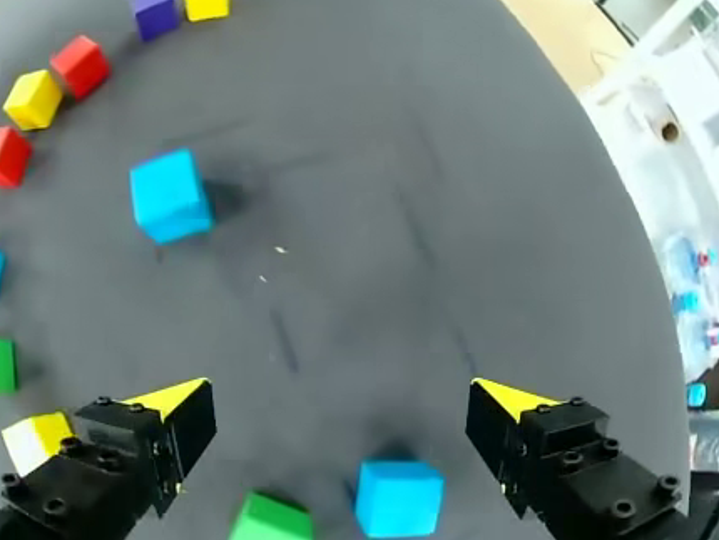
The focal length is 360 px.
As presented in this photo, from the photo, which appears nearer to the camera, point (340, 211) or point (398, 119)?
point (340, 211)

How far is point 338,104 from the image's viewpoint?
0.648 ft

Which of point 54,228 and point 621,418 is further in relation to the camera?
point 621,418

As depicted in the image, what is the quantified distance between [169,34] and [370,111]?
16.6cm

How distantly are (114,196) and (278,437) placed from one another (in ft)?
0.504

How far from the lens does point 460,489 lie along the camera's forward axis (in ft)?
0.517

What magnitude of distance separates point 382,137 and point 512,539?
10.22 inches

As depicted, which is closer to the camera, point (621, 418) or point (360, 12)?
point (621, 418)

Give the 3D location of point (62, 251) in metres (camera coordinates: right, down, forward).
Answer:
(-0.164, -0.009, 0.145)

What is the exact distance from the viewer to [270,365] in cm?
15.6

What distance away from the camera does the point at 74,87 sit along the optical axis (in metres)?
0.153

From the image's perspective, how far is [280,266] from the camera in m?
0.168

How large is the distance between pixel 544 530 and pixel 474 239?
0.197 metres

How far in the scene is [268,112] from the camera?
187 millimetres

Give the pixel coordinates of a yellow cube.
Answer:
(39,442)

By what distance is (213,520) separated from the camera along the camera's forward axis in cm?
13.1

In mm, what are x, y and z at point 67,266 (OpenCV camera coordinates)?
(-158, -1, 144)

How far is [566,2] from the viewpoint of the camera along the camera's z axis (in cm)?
174.9
